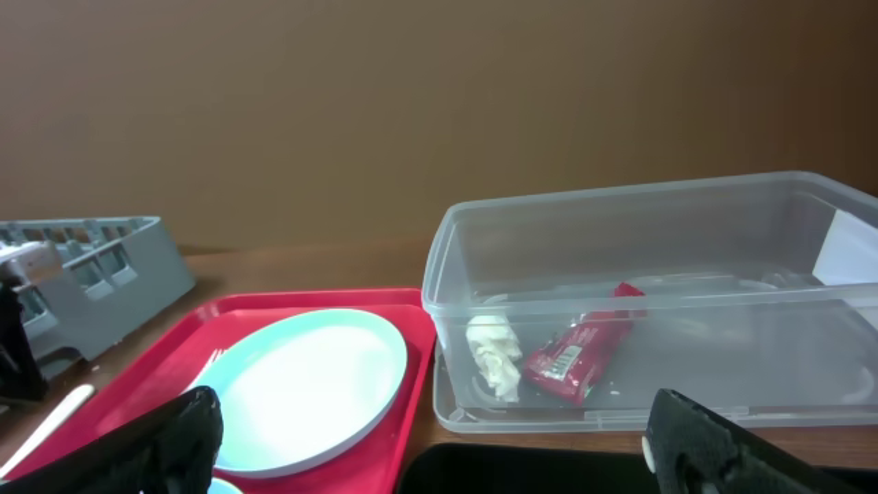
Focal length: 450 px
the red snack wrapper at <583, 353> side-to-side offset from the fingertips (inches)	right 4
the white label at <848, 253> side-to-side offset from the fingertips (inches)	right 12
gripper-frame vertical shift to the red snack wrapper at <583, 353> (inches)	down 4
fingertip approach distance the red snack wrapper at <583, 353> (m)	0.16
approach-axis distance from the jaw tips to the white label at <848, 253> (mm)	223
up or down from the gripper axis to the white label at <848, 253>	down
